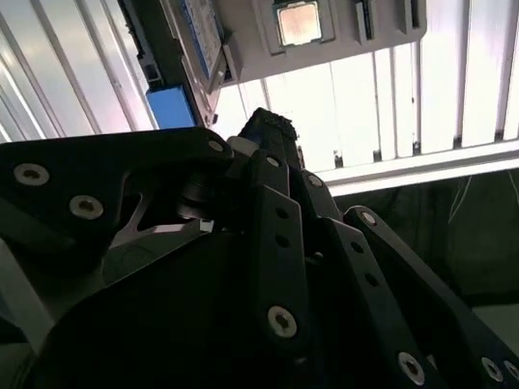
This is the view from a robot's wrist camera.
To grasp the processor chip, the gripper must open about 0.033 m.
